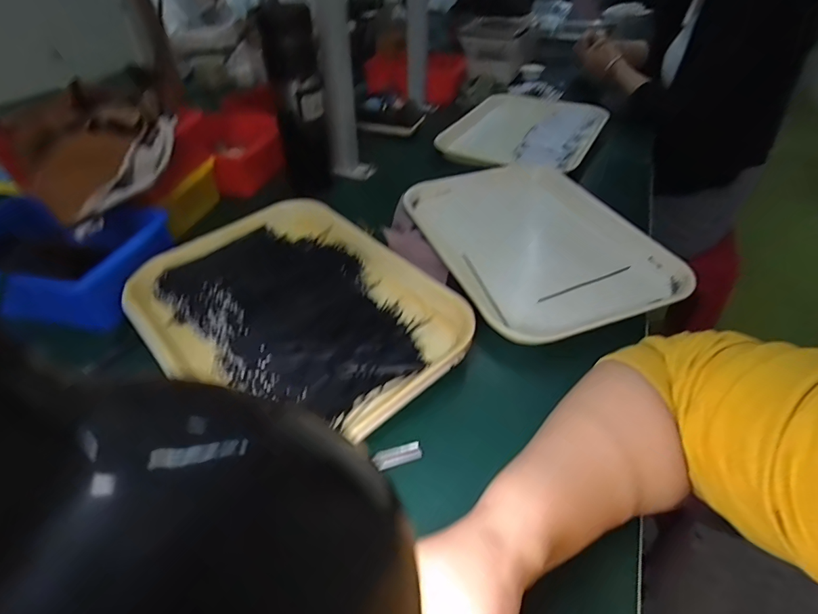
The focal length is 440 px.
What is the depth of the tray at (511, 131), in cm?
74.7
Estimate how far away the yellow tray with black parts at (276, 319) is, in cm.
41.1
